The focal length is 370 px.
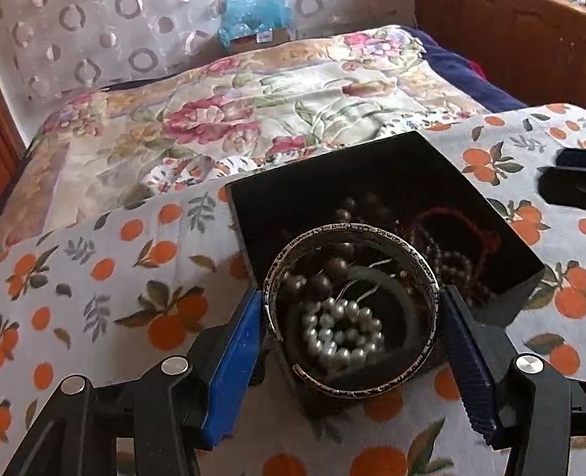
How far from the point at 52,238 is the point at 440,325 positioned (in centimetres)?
32.3

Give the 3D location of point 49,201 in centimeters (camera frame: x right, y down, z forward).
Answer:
(-59.0, -6.9, 73.9)

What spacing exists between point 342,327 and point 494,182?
0.18 metres

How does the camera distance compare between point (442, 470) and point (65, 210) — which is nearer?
point (442, 470)

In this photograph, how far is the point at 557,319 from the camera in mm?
179

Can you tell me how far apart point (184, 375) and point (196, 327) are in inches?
5.67

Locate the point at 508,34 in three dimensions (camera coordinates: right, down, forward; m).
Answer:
(0.933, -0.900, 1.240)

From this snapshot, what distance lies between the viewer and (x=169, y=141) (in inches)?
35.97

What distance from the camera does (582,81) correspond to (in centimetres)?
96.5

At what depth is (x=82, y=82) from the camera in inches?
65.29

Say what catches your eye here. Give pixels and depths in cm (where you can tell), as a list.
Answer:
- pearl string [345, 329]
- black tray [353, 166]: 22.2 cm
- red cord [464, 222]
- floral quilt [246, 106]: 98.0 cm

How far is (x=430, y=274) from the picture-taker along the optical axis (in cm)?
11.7

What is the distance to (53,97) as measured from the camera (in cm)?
165.1

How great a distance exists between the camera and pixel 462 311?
0.10 m

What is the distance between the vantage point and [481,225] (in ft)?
0.59

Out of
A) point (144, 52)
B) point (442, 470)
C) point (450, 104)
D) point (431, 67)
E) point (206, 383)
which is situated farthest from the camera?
point (144, 52)

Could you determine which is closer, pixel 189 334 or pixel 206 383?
pixel 206 383

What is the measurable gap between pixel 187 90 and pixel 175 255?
102.0 centimetres
